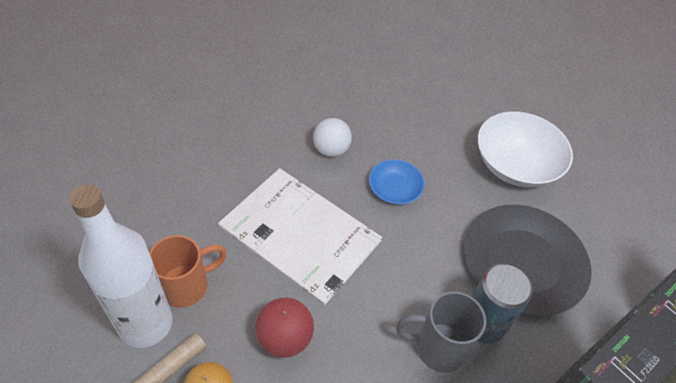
The ball at pixel 332,137 and the bowl at pixel 397,181 sit about 13.4 cm from each other.
The bowl at pixel 397,181 is more remote from the camera than the mug at pixel 179,262 by 13.4 cm.
Along the camera's viewing axis, the can at pixel 501,299 is 74.7 cm out.
